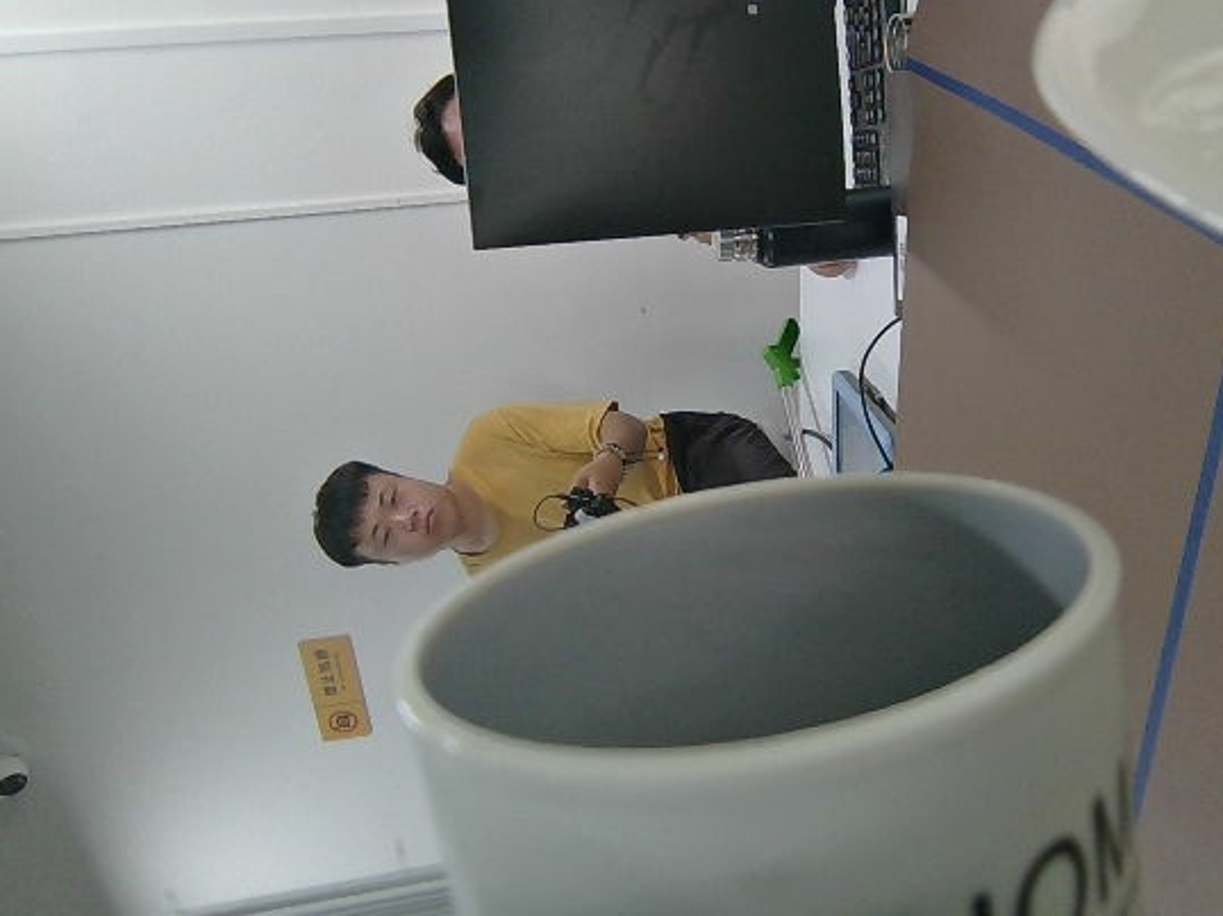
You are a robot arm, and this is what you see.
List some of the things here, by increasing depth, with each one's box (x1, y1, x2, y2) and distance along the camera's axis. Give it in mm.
1. black bottle: [718, 186, 896, 268], 1023 mm
2. green plastic object: [764, 318, 800, 389], 1674 mm

